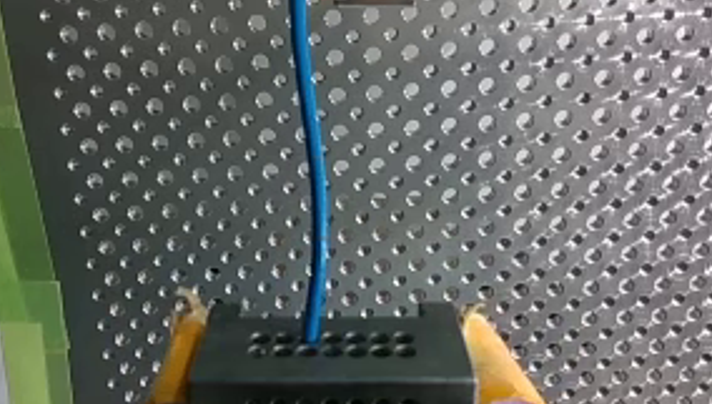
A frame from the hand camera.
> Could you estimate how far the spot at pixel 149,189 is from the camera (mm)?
423
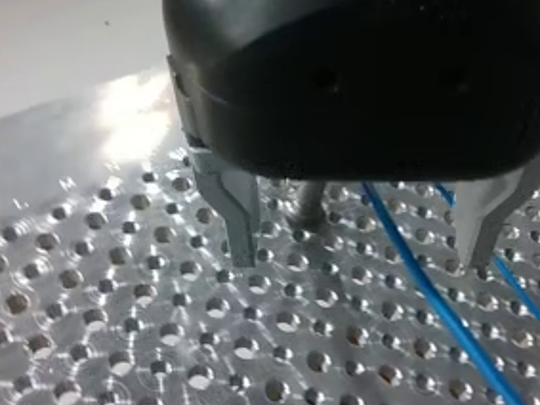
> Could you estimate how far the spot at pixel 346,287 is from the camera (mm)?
242
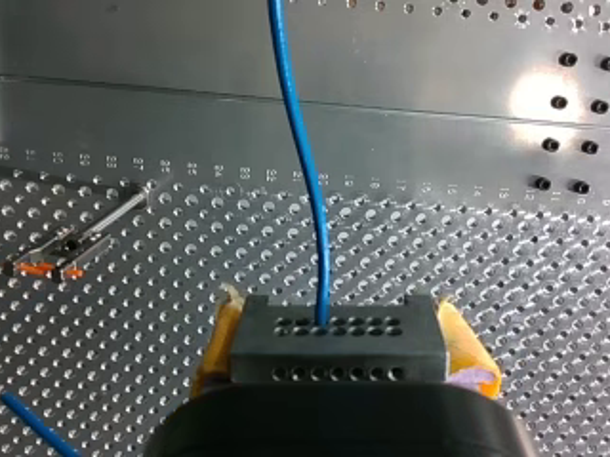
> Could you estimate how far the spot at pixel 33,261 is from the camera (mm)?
309
